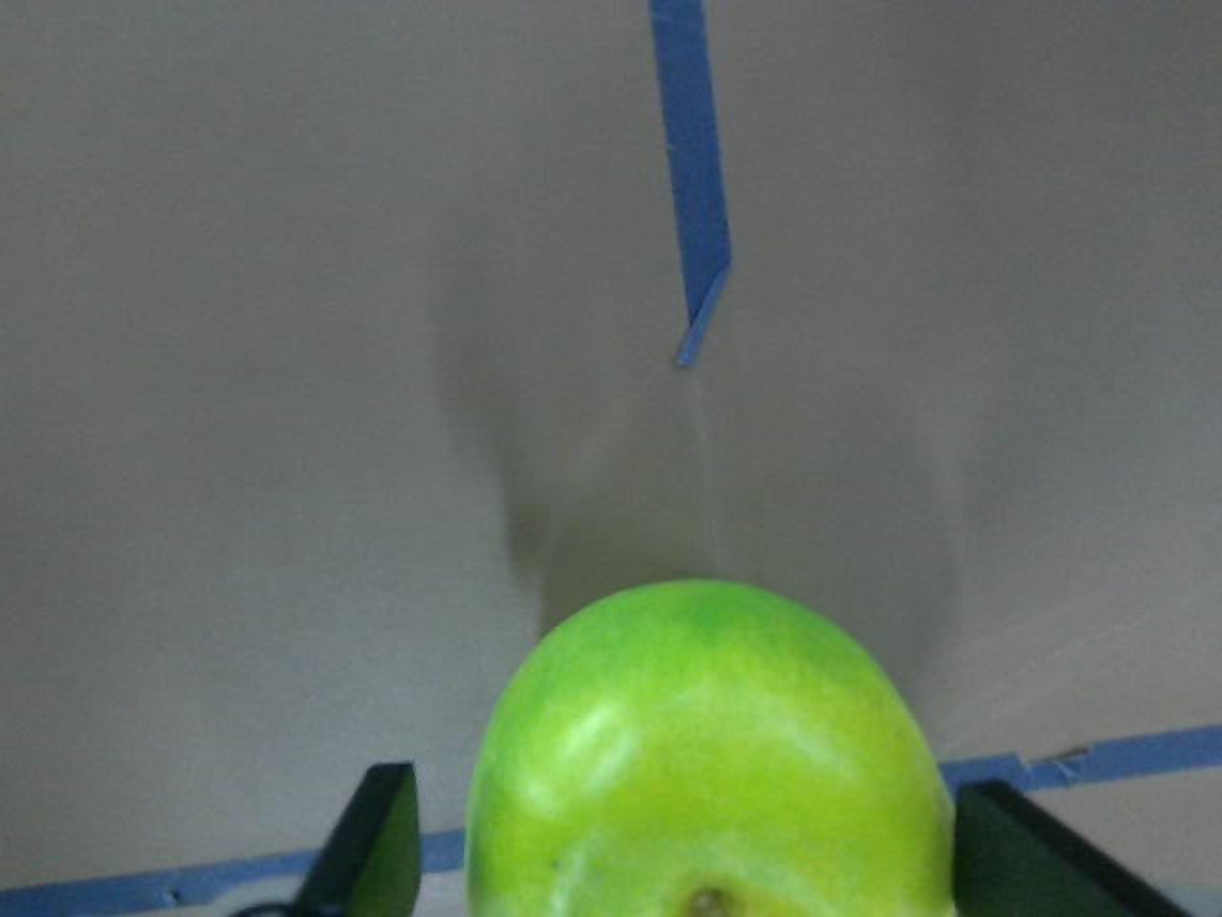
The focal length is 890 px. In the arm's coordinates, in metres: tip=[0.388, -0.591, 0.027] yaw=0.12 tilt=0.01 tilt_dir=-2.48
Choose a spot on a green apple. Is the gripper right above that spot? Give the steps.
Green apple: at (697, 753)
Where the gripper would land: (680, 778)
Gap right in the image ≈ 0.003 m
Gap up in the image ≈ 0.013 m
Image right, in the arm's axes = (cos(yaw), sin(yaw)) = (cos(0.12), sin(0.12)) = (0.993, 0.120)
Image up, in the arm's axes = (-sin(yaw), cos(yaw)) = (-0.120, 0.993)
Move = gap right × image right + gap up × image up = 0.003 × (0.993, 0.120) + 0.013 × (-0.120, 0.993) = (0.001, 0.013) m
New position = tip + move = (0.388, -0.591) + (0.001, 0.013) = (0.389, -0.578) m
Distance to move = √(0.001² + 0.013²) = 0.013 m
Lined up (within 0.02 m)? 0.013 < 0.02, so yes
